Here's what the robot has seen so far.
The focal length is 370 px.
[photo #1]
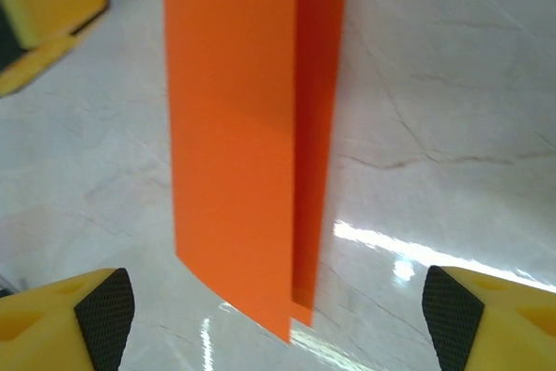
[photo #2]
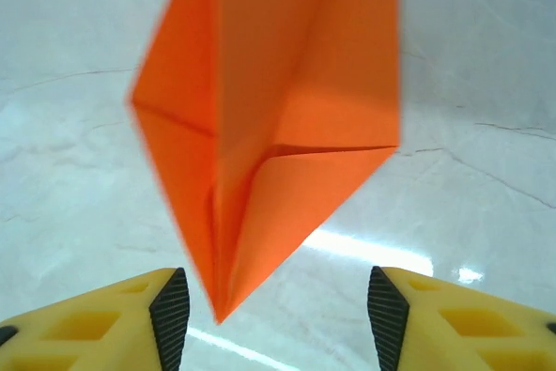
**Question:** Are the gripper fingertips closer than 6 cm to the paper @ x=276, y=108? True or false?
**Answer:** False.

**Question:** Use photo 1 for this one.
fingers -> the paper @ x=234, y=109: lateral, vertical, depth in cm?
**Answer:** 1.9 left / 1.2 up / 9.4 forward

